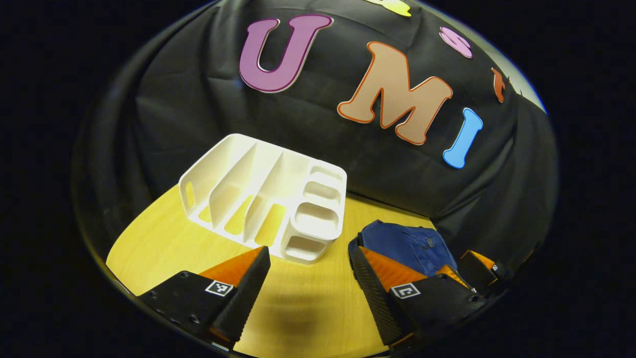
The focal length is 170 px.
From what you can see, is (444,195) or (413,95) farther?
(444,195)

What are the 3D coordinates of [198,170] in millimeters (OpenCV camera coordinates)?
(-276, -24, 305)

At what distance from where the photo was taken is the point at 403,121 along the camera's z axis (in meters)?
0.42

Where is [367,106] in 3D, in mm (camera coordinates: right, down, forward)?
(138, -230, 407)

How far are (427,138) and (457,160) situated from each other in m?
0.21

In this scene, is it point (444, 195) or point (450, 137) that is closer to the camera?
point (450, 137)

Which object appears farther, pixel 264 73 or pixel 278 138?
pixel 278 138

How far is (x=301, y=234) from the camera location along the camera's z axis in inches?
10.21

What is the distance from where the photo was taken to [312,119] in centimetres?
45.1

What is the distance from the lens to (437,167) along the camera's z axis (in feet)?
1.69

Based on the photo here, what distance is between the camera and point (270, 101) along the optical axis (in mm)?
421

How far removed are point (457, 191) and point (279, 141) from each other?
2.667 ft

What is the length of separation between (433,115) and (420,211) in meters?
0.51

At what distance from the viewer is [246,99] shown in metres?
0.42

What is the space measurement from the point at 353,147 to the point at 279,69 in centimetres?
35.1

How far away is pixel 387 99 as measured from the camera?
0.39 meters

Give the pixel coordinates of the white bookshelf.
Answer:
(269, 203)

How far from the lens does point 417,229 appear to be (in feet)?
1.67
